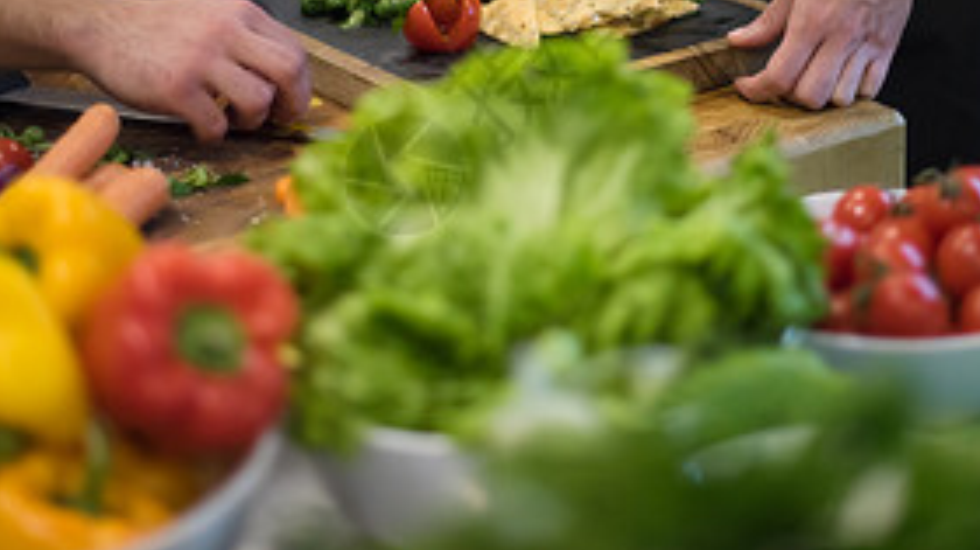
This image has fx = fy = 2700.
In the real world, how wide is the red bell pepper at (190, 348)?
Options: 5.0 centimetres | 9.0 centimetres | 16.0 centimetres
9.0 centimetres
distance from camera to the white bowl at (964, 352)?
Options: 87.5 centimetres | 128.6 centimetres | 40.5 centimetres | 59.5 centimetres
128.6 centimetres
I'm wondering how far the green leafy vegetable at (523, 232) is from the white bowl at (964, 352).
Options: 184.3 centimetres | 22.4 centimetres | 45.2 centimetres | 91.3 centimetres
22.4 centimetres
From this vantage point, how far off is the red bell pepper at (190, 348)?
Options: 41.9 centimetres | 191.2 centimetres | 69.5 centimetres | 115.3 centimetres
115.3 centimetres
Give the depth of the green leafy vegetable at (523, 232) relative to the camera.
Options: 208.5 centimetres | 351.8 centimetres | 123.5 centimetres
123.5 centimetres
